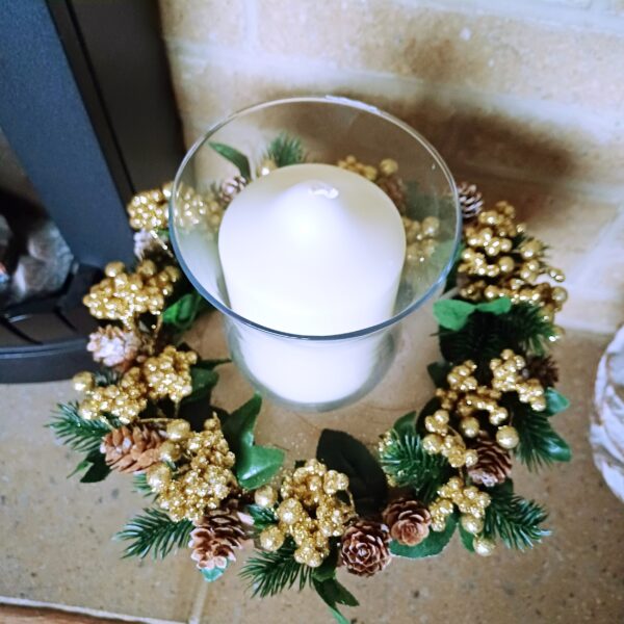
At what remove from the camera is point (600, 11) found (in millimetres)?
419

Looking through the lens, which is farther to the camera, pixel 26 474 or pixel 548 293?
pixel 26 474

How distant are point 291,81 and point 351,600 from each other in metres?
0.38

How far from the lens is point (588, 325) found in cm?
71

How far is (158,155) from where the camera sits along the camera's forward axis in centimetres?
56

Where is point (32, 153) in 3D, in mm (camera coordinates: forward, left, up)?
(476, 199, 113)

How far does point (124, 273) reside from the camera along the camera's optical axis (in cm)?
47

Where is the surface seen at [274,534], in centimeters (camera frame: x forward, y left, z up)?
(41, 2, -14)

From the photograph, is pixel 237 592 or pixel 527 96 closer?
pixel 527 96

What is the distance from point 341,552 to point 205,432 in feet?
0.37

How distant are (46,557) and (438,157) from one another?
47 cm

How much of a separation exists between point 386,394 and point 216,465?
0.49 ft

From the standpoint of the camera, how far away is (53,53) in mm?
393

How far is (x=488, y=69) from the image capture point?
48cm

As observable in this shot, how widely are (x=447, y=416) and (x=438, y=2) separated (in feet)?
0.89

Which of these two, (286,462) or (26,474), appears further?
(26,474)

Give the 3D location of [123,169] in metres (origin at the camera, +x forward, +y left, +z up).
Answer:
(0.50, 0.14, 0.11)

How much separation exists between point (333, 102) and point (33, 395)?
1.39 ft

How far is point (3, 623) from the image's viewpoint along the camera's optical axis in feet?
1.83

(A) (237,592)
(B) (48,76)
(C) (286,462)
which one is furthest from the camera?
(A) (237,592)

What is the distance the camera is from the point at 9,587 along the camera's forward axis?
57cm

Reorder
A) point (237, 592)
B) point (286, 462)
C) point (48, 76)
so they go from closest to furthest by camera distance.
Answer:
point (48, 76) < point (286, 462) < point (237, 592)

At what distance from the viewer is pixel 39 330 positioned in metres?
0.58
